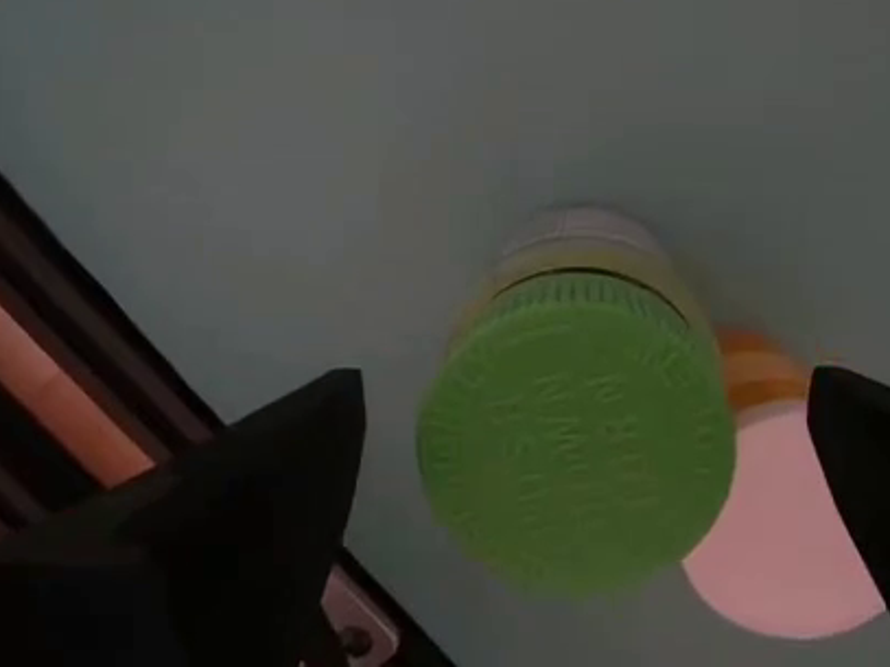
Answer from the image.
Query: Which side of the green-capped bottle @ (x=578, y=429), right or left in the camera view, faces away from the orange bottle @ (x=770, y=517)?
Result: left
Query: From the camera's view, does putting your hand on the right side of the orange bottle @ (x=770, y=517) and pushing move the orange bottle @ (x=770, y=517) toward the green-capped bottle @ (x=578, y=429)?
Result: yes
